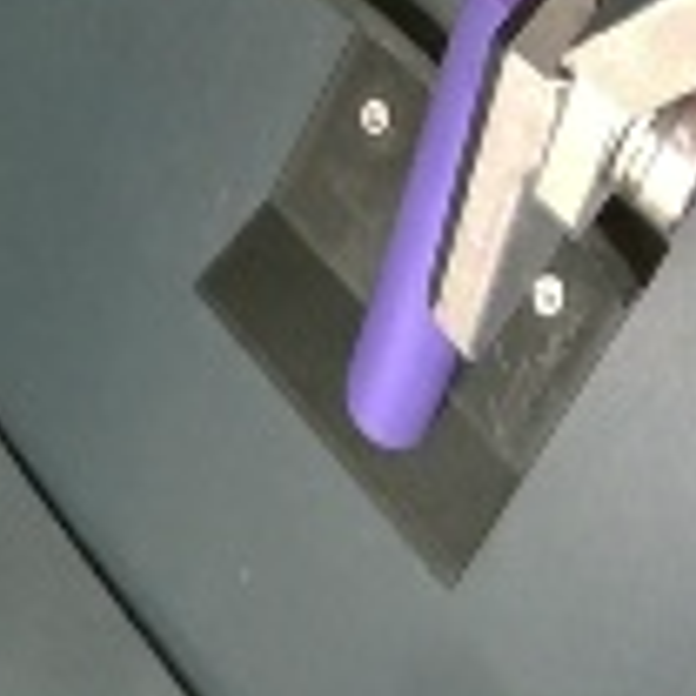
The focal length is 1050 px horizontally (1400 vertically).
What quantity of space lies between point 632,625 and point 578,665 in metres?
0.022

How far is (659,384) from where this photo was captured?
36.7 centimetres

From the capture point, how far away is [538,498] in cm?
38.7

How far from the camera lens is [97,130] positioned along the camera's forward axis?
1.413 ft

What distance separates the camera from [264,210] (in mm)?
397

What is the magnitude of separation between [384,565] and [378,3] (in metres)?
0.165

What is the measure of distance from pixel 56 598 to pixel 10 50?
0.596 feet

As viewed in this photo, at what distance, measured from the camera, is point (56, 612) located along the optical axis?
44.3 centimetres

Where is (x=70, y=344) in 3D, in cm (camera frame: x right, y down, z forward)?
(-12.3, -0.1, 45.1)

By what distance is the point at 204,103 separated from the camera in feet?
1.350

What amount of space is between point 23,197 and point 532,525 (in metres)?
0.237

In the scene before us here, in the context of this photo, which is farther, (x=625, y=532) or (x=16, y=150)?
(x=16, y=150)

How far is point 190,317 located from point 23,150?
99 millimetres

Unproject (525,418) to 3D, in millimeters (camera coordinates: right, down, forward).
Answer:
(60, 17, 378)

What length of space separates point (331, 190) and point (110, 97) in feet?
0.347

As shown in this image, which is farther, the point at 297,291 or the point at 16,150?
the point at 16,150

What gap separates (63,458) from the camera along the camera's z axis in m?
0.461

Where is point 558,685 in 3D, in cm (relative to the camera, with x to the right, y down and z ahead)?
(7.2, 8.9, 39.4)

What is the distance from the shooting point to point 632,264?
303 mm

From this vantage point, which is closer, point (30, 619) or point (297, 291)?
point (297, 291)

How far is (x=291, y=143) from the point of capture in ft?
1.317
